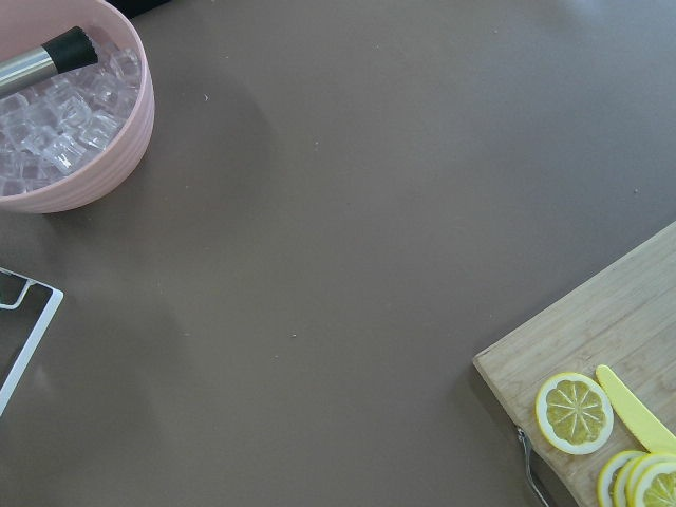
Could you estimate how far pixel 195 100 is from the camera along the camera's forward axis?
0.486 metres

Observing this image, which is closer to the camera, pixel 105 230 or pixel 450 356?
pixel 450 356

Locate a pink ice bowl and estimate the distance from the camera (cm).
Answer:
[63,117], 40.7 cm

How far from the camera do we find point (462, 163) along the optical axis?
18.07 inches

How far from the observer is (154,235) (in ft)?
1.450

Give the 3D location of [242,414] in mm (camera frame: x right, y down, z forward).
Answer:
(-77, 126, 392)

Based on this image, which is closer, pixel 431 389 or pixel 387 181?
pixel 431 389

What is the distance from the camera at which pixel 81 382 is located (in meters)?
0.402

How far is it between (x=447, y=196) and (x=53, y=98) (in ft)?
1.153

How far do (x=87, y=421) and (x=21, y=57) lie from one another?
30.1cm

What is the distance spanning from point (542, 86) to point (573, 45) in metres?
0.062

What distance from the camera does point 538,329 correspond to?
39.4cm

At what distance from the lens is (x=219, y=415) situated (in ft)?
1.287

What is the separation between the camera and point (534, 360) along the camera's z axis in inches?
15.19

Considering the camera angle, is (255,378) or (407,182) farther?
(407,182)

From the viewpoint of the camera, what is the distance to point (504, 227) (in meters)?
0.438

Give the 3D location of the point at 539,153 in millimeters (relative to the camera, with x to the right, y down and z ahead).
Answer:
(188, -96, 461)

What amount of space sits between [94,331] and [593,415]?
405 millimetres
